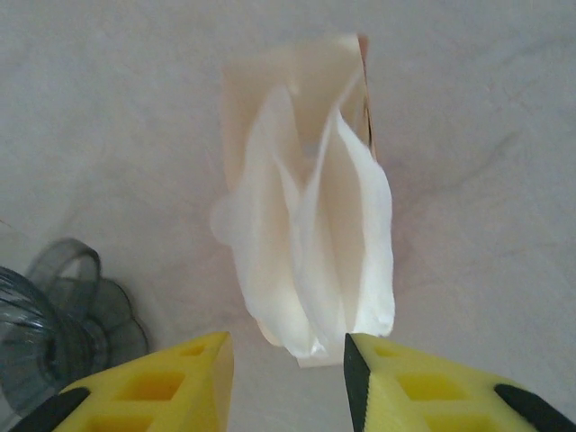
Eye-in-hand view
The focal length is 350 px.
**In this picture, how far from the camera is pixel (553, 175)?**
211 mm

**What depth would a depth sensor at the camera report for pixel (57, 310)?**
152 mm

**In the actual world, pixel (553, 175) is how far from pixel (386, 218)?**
156 mm

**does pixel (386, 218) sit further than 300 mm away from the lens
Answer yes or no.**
no

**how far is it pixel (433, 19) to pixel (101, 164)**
248 mm

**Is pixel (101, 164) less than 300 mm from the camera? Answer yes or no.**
yes

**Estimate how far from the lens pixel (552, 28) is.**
226 mm

